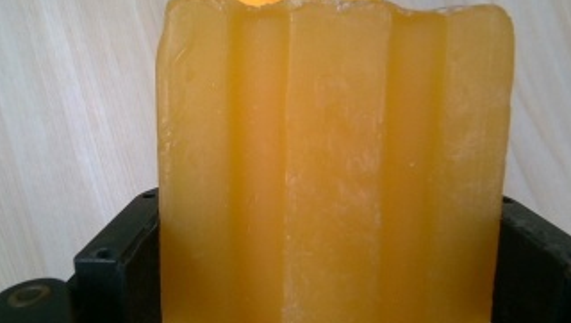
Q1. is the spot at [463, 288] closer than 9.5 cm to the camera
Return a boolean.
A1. True

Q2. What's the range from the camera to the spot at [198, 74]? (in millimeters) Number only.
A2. 70

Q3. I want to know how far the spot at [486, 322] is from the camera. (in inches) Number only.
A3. 3.0

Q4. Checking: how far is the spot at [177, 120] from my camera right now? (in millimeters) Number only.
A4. 71

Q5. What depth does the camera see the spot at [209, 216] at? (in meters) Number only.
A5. 0.073

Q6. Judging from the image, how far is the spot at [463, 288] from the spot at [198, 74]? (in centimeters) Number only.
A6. 6.5

